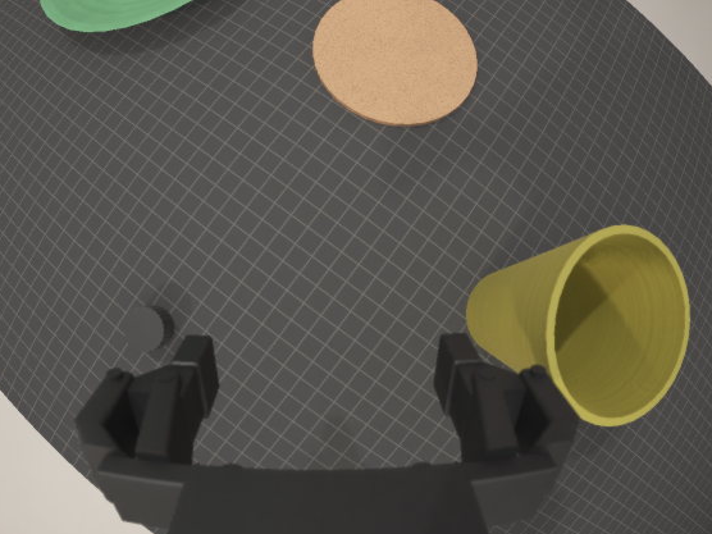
Quick one: depth of the cup seen at (596, 323), in mm? A rough figure will do. Write numbers in words. one hundred eighty-two millimetres
From where this photo was taken, how far away is the cap seen at (149, 328), in mm? A rough figure will do. Write numbers in words. two hundred six millimetres
What is the distance between the coaster seen at (395, 56) and the point at (703, 249), measured point to point, in mm? A rough figure will do. Write numbers in words. two hundred seventy-four millimetres
